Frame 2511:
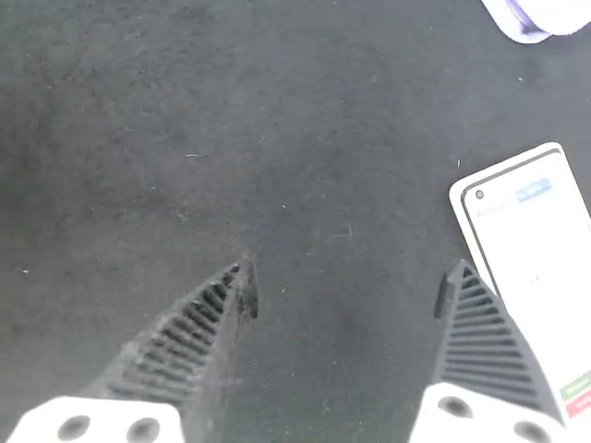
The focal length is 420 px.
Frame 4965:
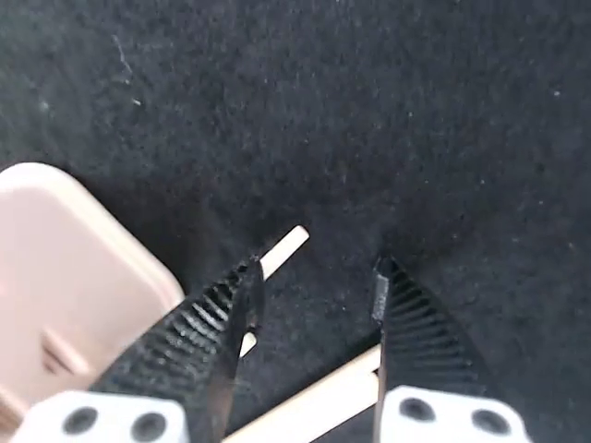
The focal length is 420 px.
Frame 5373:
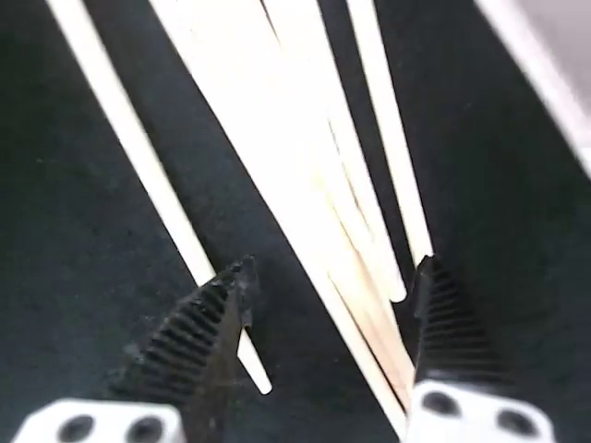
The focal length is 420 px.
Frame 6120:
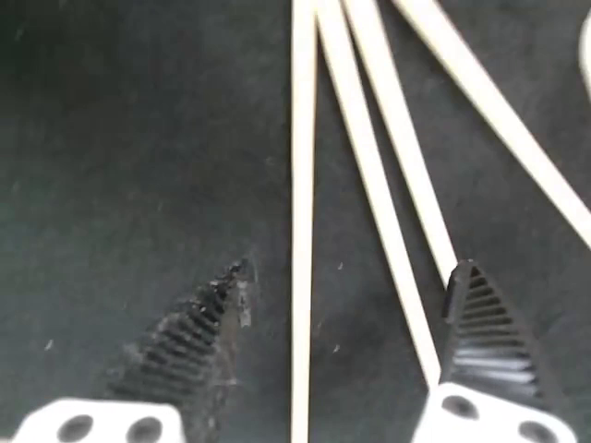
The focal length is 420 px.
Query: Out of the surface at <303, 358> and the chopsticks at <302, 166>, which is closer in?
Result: The chopsticks at <302, 166>.
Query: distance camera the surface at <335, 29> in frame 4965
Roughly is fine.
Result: 113 mm.
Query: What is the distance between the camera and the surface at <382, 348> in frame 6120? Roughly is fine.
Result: 152 mm.
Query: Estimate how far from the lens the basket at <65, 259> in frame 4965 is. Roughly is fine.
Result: 139 mm.
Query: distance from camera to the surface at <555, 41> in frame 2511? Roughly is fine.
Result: 236 mm.
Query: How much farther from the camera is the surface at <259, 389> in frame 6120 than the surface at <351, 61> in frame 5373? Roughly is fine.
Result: 42 mm.
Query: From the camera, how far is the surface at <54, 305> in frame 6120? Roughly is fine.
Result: 131 mm.
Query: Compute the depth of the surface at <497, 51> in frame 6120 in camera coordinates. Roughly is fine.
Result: 125 mm.
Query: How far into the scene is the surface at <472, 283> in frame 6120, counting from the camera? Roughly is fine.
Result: 108 mm.
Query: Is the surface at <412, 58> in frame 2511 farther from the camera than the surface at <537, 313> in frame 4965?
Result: Yes.
